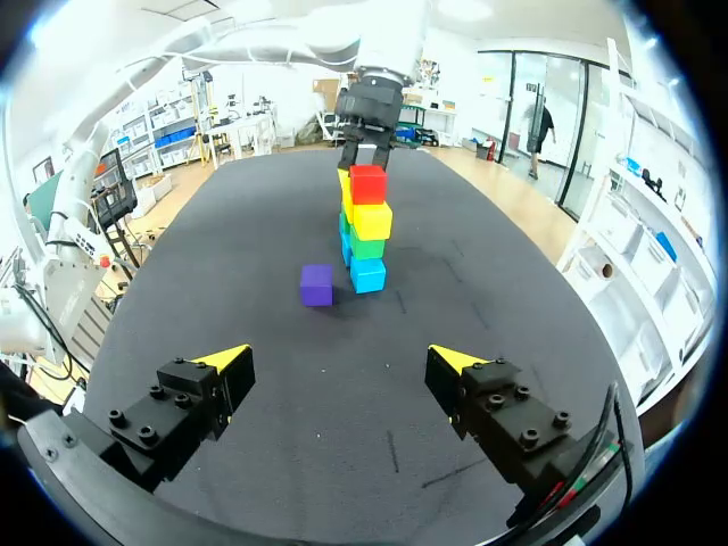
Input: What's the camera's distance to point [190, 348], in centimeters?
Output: approximately 19.4 cm
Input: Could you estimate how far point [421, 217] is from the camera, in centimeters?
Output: approximately 38.3 cm
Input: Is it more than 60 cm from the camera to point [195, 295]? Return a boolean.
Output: false
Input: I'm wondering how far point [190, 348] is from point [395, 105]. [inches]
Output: approximately 15.2 in
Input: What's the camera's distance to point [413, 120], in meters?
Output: approximately 3.796 m
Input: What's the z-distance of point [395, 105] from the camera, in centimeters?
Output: approximately 27.3 cm
